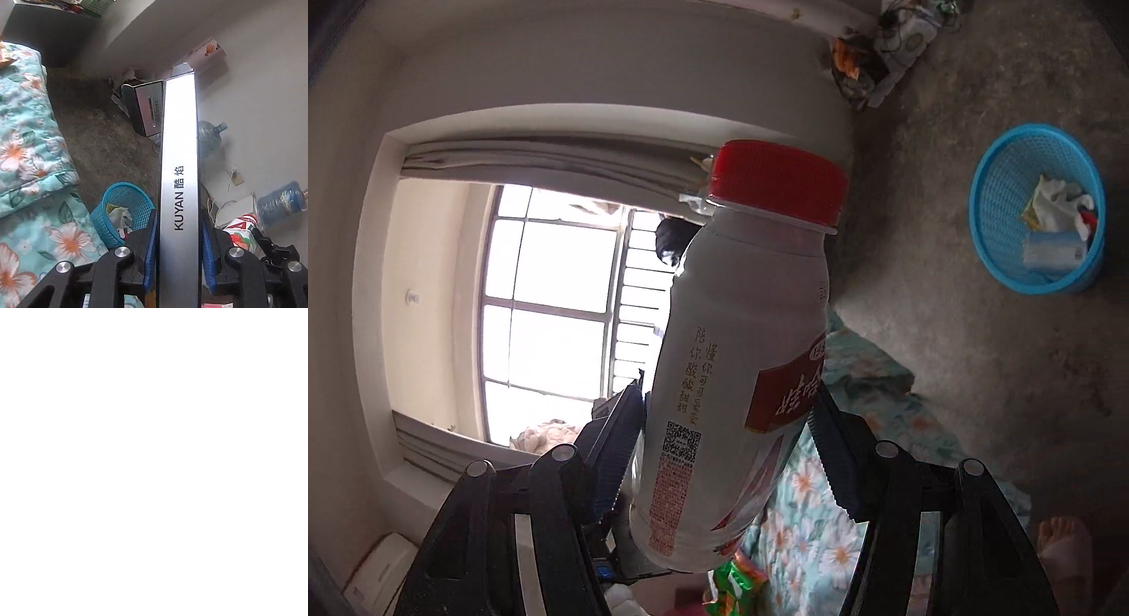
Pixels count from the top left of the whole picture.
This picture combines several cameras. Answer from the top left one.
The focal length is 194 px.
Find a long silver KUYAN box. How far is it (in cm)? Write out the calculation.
Location: (180, 197)
Opposite edges: (159, 210), (200, 211)
Apparent span = sqrt((200 - 159)**2 + (211 - 210)**2) = 41 px
Physical span ~ 2.2 cm
Depth = focal length * physical span / apparent span = 194 * 2.2 / 41 = 10.4 cm
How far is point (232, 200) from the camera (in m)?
1.67
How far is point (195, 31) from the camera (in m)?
1.28
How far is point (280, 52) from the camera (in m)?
1.11
